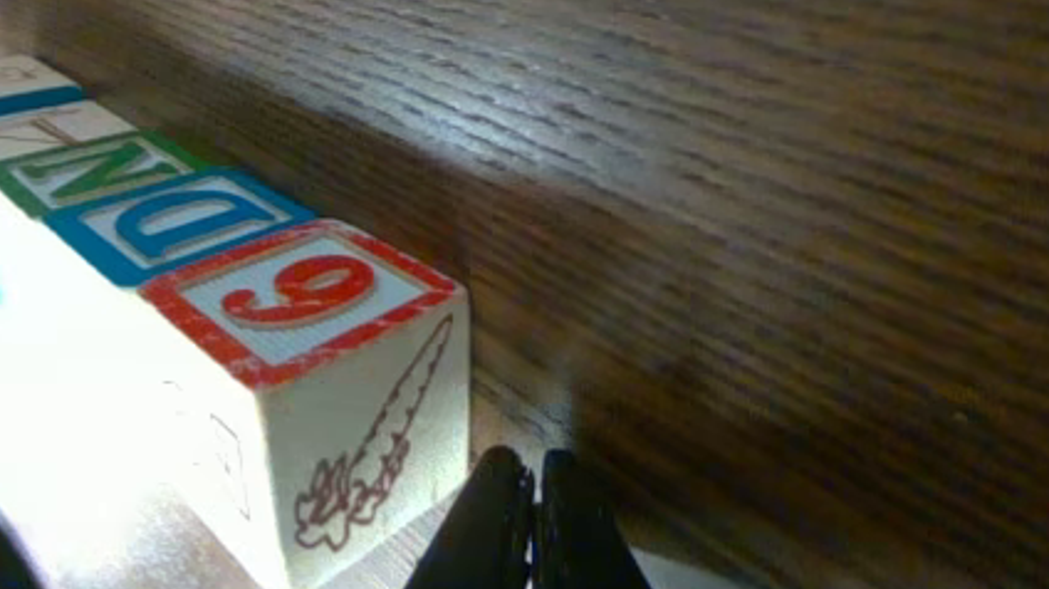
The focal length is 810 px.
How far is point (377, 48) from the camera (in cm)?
10.0
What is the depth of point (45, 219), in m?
0.114
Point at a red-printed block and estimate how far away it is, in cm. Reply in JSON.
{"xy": [315, 382], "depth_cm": 8.3}
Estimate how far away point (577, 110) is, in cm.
8.0
